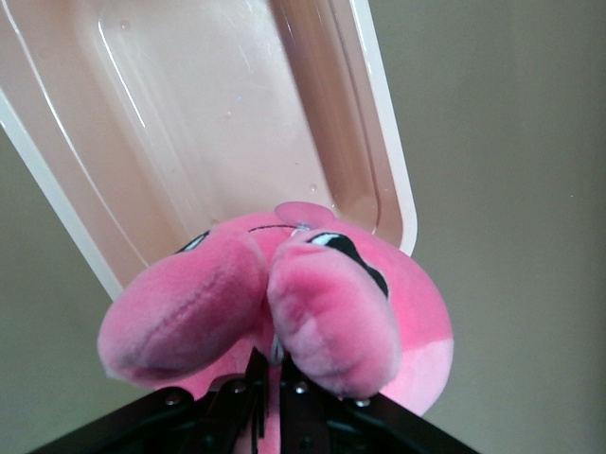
- Can the camera see the toy right now?
- yes
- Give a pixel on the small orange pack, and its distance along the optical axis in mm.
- No small orange pack in view, so I can't say.
